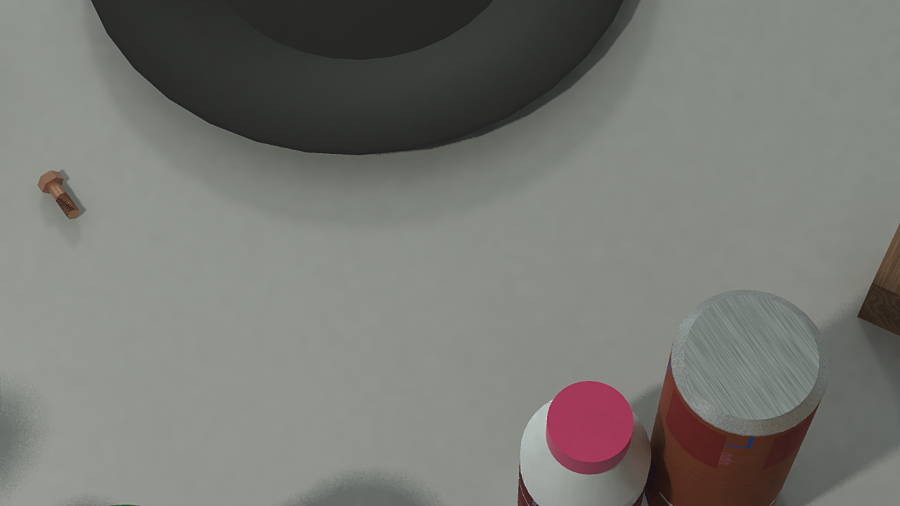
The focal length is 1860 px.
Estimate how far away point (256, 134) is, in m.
0.800
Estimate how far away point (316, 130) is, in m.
0.802
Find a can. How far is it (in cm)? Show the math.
Position in the image: (735, 402)
Edge pixels: (662, 388), (810, 422)
Span in the image = √((810 − 662)² + (422 − 388)²) = 152 px
Real span ≈ 5.2 cm
Depth = focal length × real span / span in the image = 1860 × 5.2 / 152 = 63.6 cm
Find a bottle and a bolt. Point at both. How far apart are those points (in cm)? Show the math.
Bottle: pixel (584, 450), depth ≈ 64.0 cm
Bolt: pixel (58, 192), depth ≈ 79.8 cm
Gap across the image ≈ 23.4 cm
Depth gap = 79.8 − 64.0 = 15.8 cm
Total distance = √(gap across the image² + depth gap²) = √(23.4² + 15.8²) = 28.2 cm
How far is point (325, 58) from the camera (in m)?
0.829
